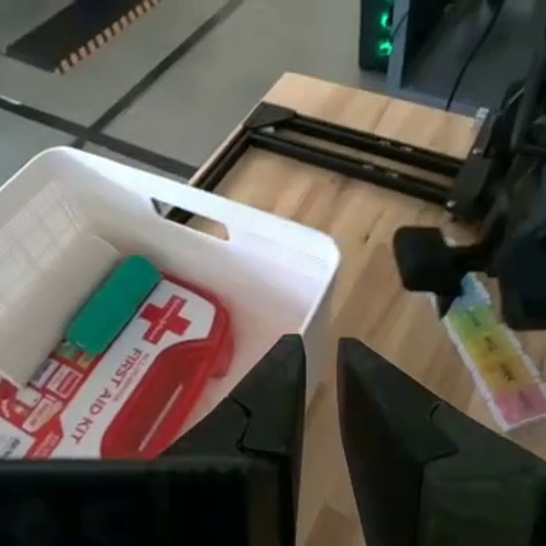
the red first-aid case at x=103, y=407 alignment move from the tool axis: 16.8 centimeters left, 20.1 centimeters down
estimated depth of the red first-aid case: 43.5 centimeters
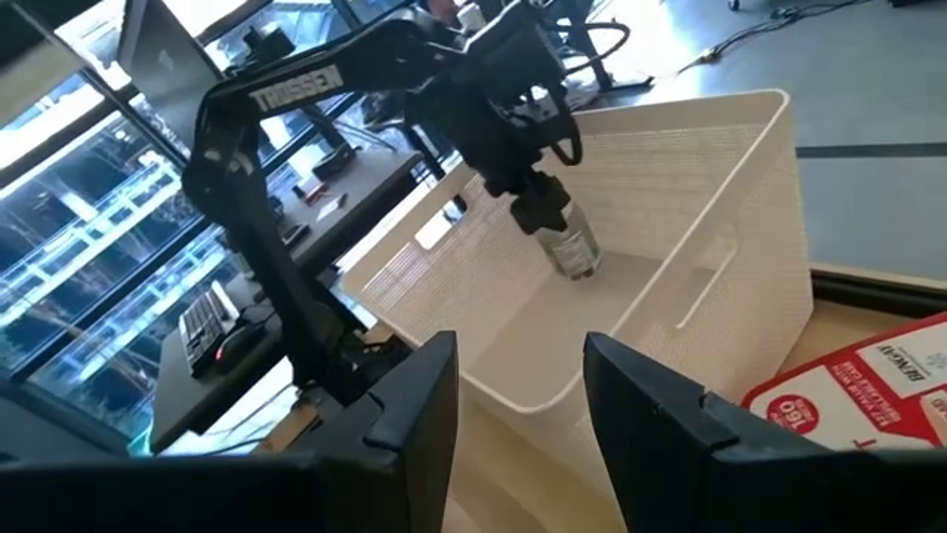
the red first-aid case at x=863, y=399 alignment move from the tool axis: 22.4 centimeters right, 12.6 centimeters down
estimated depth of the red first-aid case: 29.5 centimeters
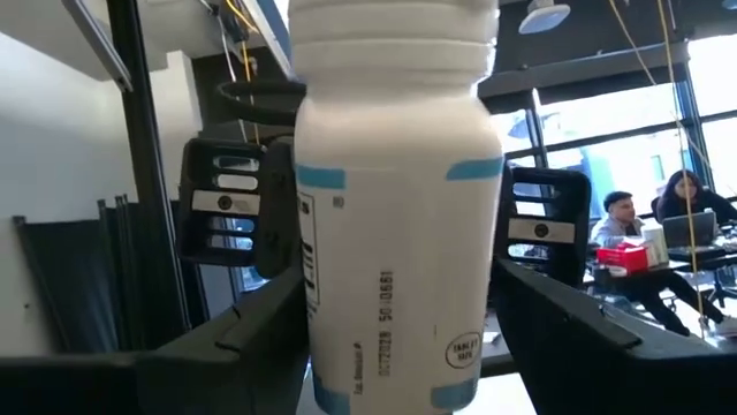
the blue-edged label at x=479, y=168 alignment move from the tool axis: 0.8 centimeters right, 3.8 centimeters up
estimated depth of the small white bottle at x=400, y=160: 6.5 centimeters
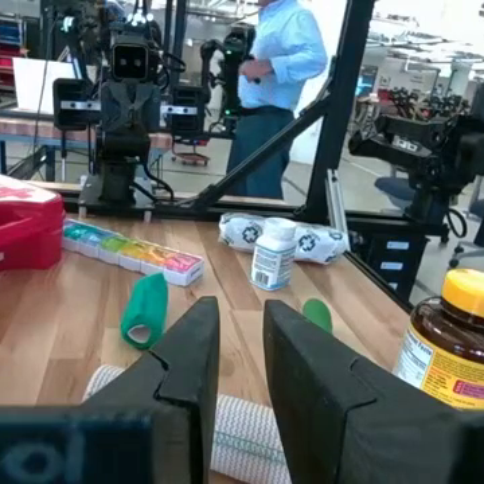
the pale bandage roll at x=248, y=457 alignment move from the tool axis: 1.6 centimeters right, 17.1 centimeters down
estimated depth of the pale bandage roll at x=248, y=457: 28.3 centimeters
